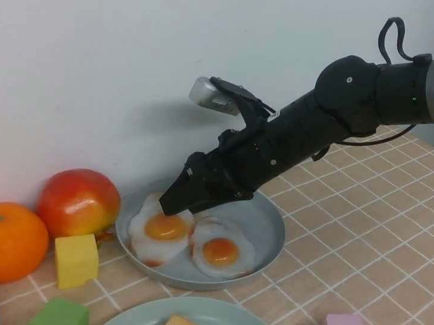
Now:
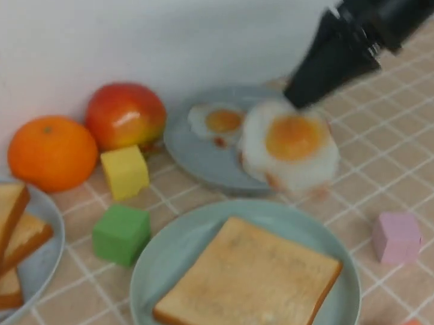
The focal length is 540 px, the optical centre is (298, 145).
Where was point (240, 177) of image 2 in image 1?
[189, 271]
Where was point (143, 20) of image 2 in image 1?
[105, 111]
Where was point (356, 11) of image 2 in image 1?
moved
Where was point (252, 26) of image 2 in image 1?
[212, 120]
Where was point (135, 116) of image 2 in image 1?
[90, 204]
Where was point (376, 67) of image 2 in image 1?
moved
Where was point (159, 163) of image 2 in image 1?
[106, 253]
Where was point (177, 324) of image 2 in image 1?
out of view
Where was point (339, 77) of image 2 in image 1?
moved
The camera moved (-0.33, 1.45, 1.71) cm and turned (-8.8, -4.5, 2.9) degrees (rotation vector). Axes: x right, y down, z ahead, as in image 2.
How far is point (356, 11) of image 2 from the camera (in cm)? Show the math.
In image 1: it moved, so can't triangulate
Depth by eye: about 39.3 cm
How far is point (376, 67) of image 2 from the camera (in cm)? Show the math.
In image 1: it moved, so can't triangulate
Depth by eye: about 40.3 cm
